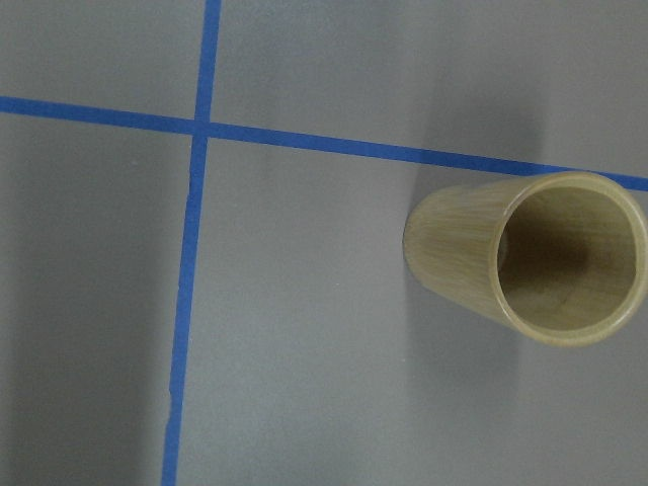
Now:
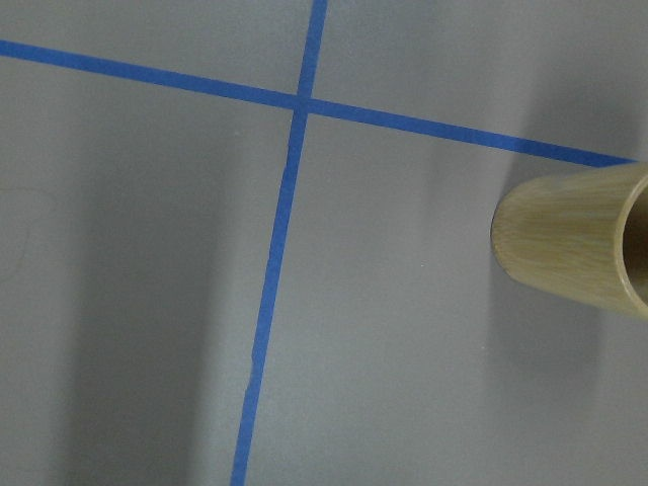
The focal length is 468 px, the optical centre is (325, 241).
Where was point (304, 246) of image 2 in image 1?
[214, 273]
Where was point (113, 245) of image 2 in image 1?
[14, 287]
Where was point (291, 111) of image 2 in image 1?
[190, 137]
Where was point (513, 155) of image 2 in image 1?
[419, 166]
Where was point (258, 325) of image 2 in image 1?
[174, 356]
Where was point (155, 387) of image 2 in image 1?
[71, 428]
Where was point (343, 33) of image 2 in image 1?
[238, 55]
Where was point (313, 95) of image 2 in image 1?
[211, 119]
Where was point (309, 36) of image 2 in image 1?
[202, 60]
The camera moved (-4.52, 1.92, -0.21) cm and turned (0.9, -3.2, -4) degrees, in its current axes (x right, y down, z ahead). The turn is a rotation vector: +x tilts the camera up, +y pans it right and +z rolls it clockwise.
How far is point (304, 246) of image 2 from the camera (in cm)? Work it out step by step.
Match in image 1: (214, 273)
Lens distortion: small
Corrected for the turn = (214, 273) rotated by (-0.9, 3.2, 4) degrees = (239, 273)
Parallax in x = 239 − 304 = -65 px
Pixels from centre = 239 − 325 = -86 px
Depth = (focal length × move right − pixels from centre × move ahead) ÷ parallax = (468 × (-4.52) − (-86) × (-0.21)) ÷ (-65) = (-2115.36 − 18.06) ÷ (-65) = -2133.42 ÷ (-65) = 32.8 cm
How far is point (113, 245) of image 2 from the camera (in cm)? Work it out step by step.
Match in image 1: (14, 287)
Lens distortion: small
Corrected for the turn = (14, 287) rotated by (-0.9, 3.2, 4) degrees = (47, 273)
Parallax in x = 47 − 113 = -66 px
Pixels from centre = 47 − 325 = -278 px
Depth = (focal length × move right − pixels from centre × move ahead) ÷ parallax = (468 × (-4.52) − (-278) × (-0.21)) ÷ (-66) = (-2115.36 − 58.38) ÷ (-66) = -2173.74 ÷ (-66) = 32.9 cm
